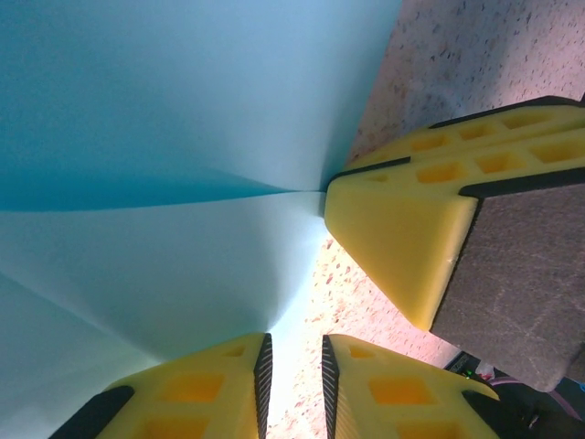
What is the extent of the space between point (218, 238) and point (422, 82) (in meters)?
0.080

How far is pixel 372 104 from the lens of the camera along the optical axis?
9.9cm

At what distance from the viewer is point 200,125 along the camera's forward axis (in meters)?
0.067

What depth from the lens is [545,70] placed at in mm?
180

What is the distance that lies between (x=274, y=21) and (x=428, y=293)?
0.208ft

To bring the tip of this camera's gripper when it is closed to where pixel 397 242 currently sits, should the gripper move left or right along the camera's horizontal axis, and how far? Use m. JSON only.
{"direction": "right", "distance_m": 0.022}

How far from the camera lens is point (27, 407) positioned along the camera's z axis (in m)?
0.069

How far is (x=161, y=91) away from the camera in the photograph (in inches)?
2.36

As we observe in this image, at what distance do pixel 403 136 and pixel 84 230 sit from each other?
9.5 cm

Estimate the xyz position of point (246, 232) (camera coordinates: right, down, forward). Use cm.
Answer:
(-1.1, 0.3, 8.8)

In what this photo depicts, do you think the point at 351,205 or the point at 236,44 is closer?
the point at 236,44

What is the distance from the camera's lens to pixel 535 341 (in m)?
0.075

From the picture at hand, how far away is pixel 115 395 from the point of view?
0.198ft

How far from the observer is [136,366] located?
0.083 m

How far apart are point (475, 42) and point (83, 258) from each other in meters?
0.135

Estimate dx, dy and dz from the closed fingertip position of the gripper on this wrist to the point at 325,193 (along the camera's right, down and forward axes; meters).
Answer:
(0.008, -0.042, 0.009)

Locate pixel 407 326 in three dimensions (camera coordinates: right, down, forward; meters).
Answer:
(0.069, 0.065, 0.213)

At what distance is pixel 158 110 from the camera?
0.061 m

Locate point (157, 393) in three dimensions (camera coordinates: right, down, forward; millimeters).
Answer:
(-23, 30, 61)

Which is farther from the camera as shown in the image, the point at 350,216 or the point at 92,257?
the point at 350,216

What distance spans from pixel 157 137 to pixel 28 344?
0.044 meters

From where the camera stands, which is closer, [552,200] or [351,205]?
[552,200]

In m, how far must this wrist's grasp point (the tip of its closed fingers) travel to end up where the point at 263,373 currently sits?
0.017

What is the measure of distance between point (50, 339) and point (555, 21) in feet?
0.722

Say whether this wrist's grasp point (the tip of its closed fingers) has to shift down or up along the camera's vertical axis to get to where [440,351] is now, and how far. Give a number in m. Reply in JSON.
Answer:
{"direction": "down", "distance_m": 0.081}
